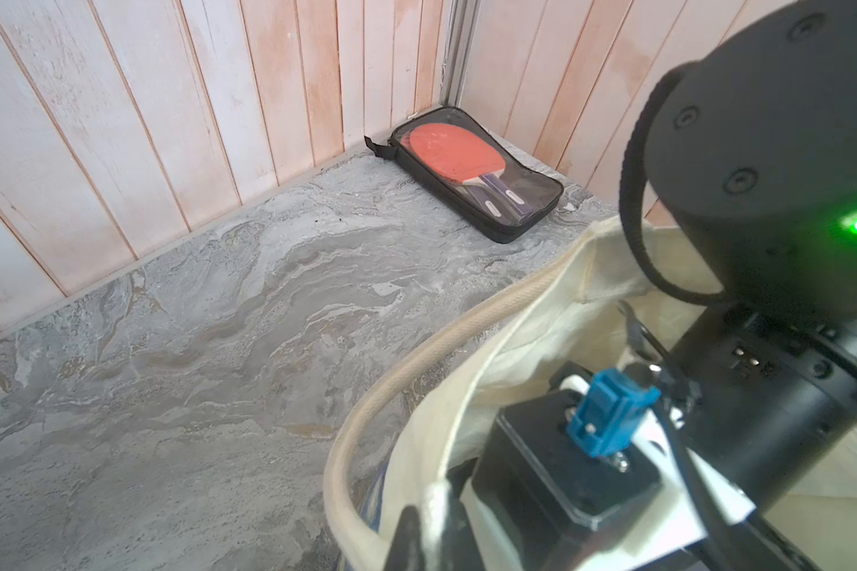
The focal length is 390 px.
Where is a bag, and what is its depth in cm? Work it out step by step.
Position in the image: (441, 146)
Edge pixels: (405, 123), (538, 220)
Span in pixels = √((538 − 405)² + (220 − 123)²) = 165 px
Physical span ≈ 26.0 cm
Distance from the camera = focal length × physical span ÷ span in pixels = 390 × 26.0 ÷ 165 = 61.5 cm
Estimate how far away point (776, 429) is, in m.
0.118
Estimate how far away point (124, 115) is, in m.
0.389
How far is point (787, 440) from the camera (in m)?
0.117
